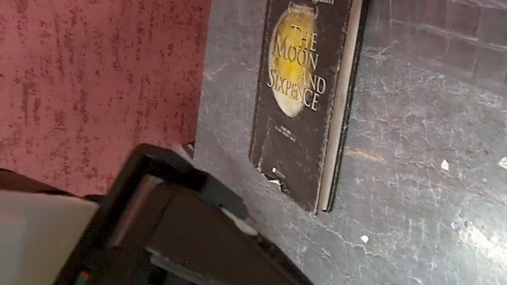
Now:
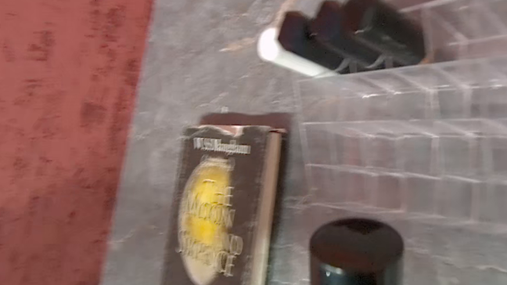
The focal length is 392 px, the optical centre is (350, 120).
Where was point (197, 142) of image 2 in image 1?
out of view
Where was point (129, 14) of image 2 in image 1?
out of view
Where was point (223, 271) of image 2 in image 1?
[309, 105]
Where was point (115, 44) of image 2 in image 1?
out of view
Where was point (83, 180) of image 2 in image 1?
[177, 16]
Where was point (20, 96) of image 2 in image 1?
out of view
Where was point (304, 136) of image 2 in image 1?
out of view
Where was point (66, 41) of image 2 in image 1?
out of view
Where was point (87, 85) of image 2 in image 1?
out of view
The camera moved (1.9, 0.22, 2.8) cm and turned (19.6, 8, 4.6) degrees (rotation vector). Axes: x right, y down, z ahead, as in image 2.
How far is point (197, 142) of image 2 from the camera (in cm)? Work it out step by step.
Same point in image 1: out of view, so can't triangulate
Estimated depth ≈ 40.0 cm
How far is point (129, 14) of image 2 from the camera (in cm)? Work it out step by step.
Same point in image 1: out of view, so can't triangulate
Estimated depth ≈ 60.7 cm
